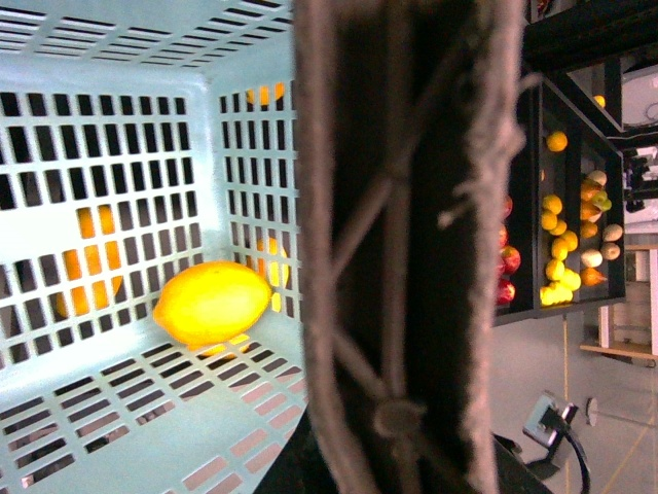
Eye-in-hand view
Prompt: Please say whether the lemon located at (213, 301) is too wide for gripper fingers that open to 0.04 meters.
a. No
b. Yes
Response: b.

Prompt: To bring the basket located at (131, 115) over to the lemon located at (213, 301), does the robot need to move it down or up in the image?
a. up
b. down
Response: b.

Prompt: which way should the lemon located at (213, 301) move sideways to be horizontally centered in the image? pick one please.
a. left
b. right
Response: b.

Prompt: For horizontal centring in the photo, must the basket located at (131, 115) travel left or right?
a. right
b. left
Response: a.

